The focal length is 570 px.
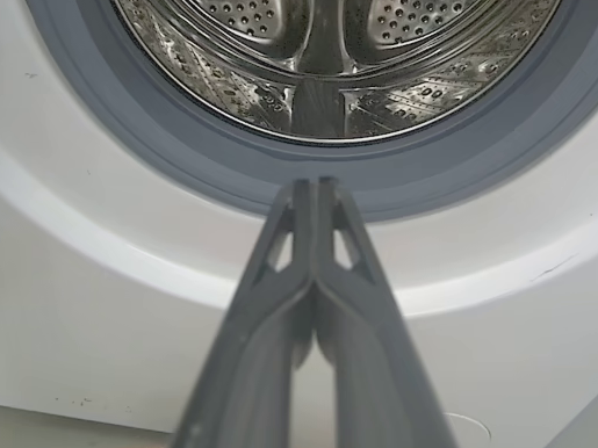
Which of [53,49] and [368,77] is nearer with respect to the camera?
[53,49]

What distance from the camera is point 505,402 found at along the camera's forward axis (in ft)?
1.638

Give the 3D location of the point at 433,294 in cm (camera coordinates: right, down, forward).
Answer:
(9.9, 5.1, 42.6)

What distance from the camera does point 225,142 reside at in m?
0.406

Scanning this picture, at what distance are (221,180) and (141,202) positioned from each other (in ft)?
0.199

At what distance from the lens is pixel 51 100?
0.346 metres

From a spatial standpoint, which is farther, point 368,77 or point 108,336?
point 368,77

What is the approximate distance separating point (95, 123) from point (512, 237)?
287mm

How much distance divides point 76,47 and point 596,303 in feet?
1.259

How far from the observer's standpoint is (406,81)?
684mm

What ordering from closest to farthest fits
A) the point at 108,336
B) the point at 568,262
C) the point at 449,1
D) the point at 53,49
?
the point at 53,49
the point at 568,262
the point at 108,336
the point at 449,1

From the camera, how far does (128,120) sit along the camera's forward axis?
35.2cm

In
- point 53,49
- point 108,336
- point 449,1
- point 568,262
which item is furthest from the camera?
point 449,1

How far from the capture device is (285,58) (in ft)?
2.370

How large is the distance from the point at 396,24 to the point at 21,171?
47.8cm

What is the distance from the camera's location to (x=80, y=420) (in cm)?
58.3

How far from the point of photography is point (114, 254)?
412 millimetres

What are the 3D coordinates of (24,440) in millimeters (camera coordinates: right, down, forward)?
(-256, 202, 564)

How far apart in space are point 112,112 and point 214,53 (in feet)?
1.257

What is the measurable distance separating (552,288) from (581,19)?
0.185 metres

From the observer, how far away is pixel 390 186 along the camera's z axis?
375mm

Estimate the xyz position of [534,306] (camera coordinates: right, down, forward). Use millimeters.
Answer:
(169, 60, 412)
